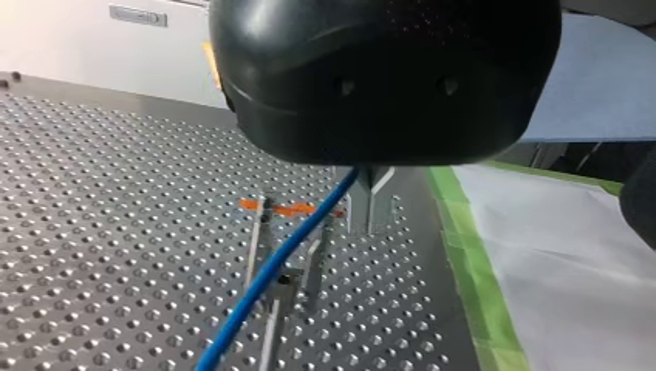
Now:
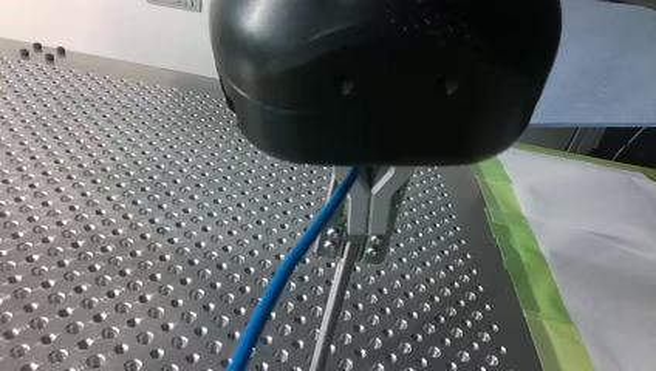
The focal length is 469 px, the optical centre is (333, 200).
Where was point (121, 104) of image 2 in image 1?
[77, 132]
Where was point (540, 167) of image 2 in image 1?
[499, 185]
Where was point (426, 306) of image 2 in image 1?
[377, 339]
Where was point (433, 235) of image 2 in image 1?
[389, 262]
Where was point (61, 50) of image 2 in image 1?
[16, 75]
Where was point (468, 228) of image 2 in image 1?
[423, 252]
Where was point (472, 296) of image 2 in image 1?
[424, 325]
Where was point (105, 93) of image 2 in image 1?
[61, 121]
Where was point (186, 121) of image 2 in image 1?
[144, 147]
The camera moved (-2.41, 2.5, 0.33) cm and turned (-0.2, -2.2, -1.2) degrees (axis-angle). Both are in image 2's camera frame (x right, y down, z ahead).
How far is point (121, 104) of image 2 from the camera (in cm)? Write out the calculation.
Match in image 1: (77, 132)
Lens distortion: small
With the camera's turn undone = (77, 132) rotated by (0.2, 2.2, 1.2) degrees = (101, 127)
Disparity in y = 127 - 104 = 23 px
Pixels from centre = 127 - 200 = -73 px
Depth = (focal length * move down - pixels from centre * move ahead) / disparity = (469 * 2.5 - (-73) * 0.33) / 23 = (1172.5 - (-24.09)) / 23 = 1196.59 / 23 = 52.0 cm
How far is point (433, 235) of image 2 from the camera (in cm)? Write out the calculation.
Match in image 1: (389, 262)
Lens distortion: small
With the camera's turn undone = (389, 262) rotated by (0.2, 2.2, 1.2) degrees = (406, 262)
Disparity in x = 406 - 433 = -27 px
Pixels from centre = 406 - 333 = 73 px
Depth = (focal length * move right - pixels from centre * move ahead) / disparity = (469 * (-2.41) - 73 * 0.33) / (-27) = (-1130.29 - 24.09) / (-27) = -1154.38 / (-27) = 42.8 cm
